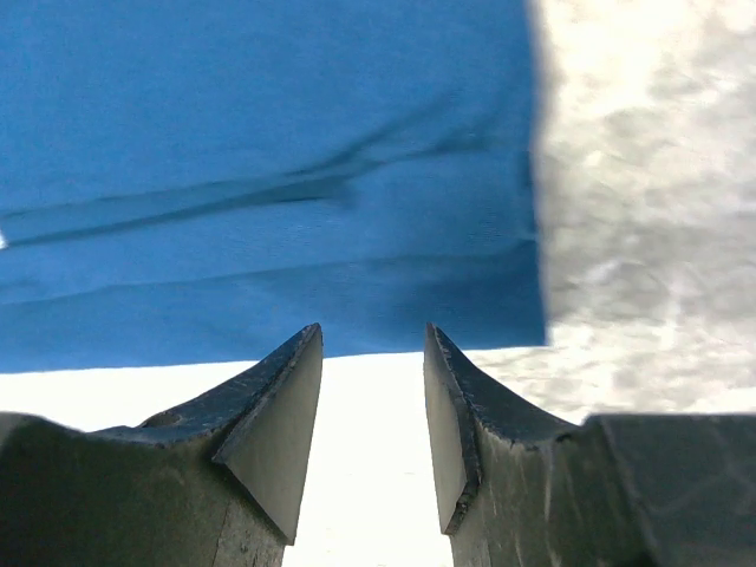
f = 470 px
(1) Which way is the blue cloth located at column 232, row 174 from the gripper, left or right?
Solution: My answer: left.
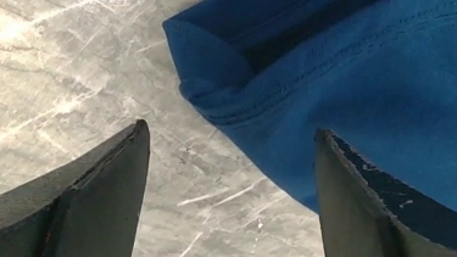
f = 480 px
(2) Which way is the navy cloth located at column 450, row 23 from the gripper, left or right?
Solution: My answer: right.
